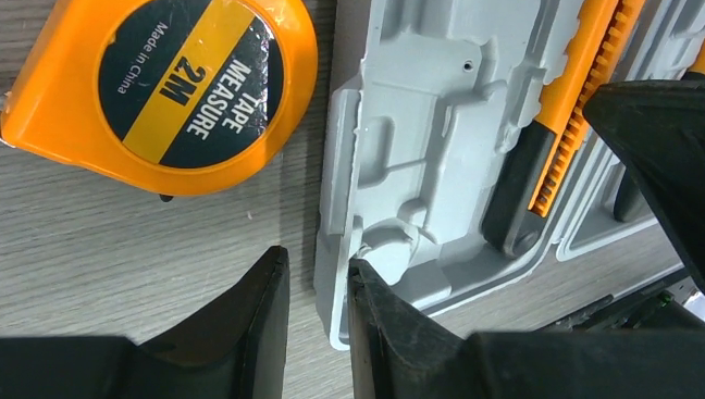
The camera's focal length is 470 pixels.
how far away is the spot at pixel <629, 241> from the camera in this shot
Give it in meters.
0.354 m
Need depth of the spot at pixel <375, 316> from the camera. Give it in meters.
0.090 m
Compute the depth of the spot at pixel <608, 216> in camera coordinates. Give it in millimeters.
273 mm
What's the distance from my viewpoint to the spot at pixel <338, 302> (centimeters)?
17.2 cm
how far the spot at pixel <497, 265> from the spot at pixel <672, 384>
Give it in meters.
0.206 m
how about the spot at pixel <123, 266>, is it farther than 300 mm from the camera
nope
